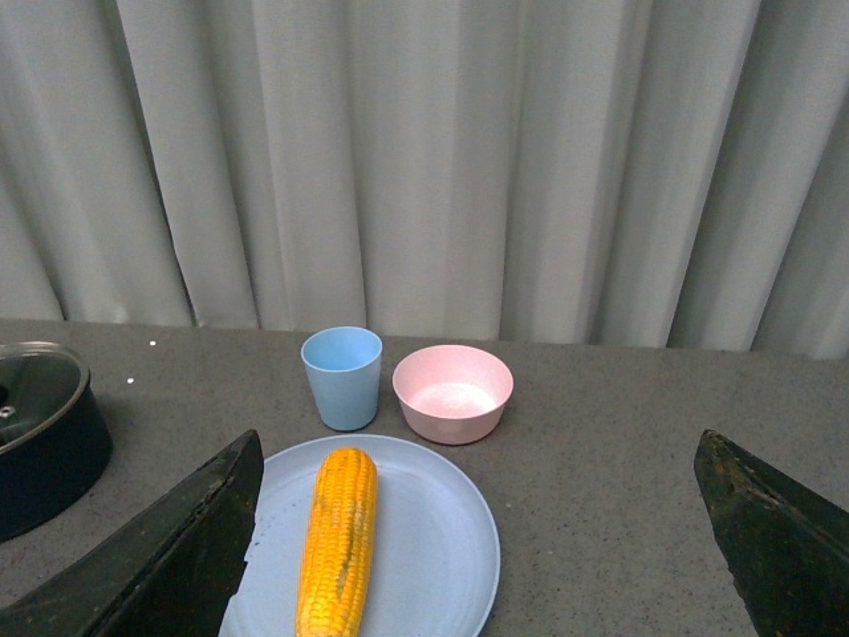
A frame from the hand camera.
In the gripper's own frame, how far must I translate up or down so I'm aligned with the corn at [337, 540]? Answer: down by 23.6 centimeters
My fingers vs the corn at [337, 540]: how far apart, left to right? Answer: left by 6.8 centimeters
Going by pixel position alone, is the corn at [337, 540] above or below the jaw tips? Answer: below
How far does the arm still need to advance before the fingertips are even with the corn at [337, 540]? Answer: 16.0 centimeters
